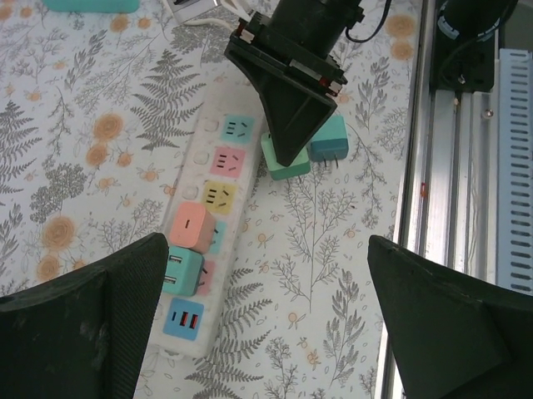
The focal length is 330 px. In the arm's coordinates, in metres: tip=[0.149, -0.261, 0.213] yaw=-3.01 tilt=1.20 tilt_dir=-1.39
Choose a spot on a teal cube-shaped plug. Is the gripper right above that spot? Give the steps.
Teal cube-shaped plug: at (184, 262)
Going straight down, the gripper lands at: (290, 281)
Gap right in the picture: about -0.087 m
Gap up in the picture: about 0.009 m
Picture right, in the arm's axes = (cos(yaw), sin(yaw)) = (cos(-3.01), sin(-3.01)) = (-0.991, -0.131)
Picture up, in the arm's axes = (-sin(yaw), cos(yaw)) = (0.131, -0.991)
Move = gap right * picture right + gap up * picture up = -0.087 * (-0.991, -0.131) + 0.009 * (0.131, -0.991) = (0.087, 0.002) m
Goal = tip + move = (0.149, -0.261) + (0.087, 0.002) = (0.236, -0.259) m
Distance to move = sqrt(0.087^2 + 0.002^2) = 0.087 m
Lined up (within 0.02 m)? 0.087 >= 0.02, so no
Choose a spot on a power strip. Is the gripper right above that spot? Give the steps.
Power strip: at (222, 155)
Going straight down, the gripper lands at: (290, 281)
Gap right in the picture: about -0.070 m
Gap up in the picture: about 0.133 m
Picture right, in the arm's axes = (cos(yaw), sin(yaw)) = (cos(-3.01), sin(-3.01)) = (-0.991, -0.131)
Picture up, in the arm's axes = (-sin(yaw), cos(yaw)) = (0.131, -0.991)
Move = gap right * picture right + gap up * picture up = -0.070 * (-0.991, -0.131) + 0.133 * (0.131, -0.991) = (0.087, -0.123) m
Goal = tip + move = (0.149, -0.261) + (0.087, -0.123) = (0.236, -0.384) m
Distance to move = sqrt(0.087^2 + (-0.123)^2) = 0.151 m
Lined up (within 0.02 m)? 0.151 >= 0.02, so no
